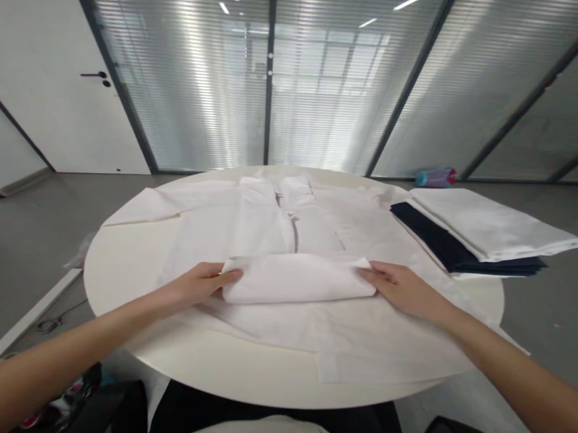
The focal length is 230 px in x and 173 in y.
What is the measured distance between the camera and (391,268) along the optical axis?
0.320 m

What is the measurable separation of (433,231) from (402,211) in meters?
0.098

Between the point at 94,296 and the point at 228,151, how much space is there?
5520mm

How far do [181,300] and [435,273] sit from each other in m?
0.410

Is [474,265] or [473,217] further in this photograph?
[473,217]

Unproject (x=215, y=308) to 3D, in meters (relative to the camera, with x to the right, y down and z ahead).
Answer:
(-0.104, 0.170, 0.305)

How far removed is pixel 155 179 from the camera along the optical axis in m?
2.294

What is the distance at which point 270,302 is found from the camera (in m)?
0.310

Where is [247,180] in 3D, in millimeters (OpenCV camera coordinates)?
(-115, -128, 626)

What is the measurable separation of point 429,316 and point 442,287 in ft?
0.406

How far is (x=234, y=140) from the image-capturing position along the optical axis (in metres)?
5.393

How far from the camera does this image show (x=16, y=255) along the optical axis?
1539 mm

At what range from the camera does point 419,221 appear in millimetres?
479

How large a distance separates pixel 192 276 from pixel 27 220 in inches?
98.44

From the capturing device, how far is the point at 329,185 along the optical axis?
67.9 centimetres

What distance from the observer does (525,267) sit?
38.9 cm

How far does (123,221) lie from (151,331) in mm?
320

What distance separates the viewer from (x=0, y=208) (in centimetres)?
182.8

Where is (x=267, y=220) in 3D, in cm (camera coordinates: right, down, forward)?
(-4.6, 1.3, 48.2)
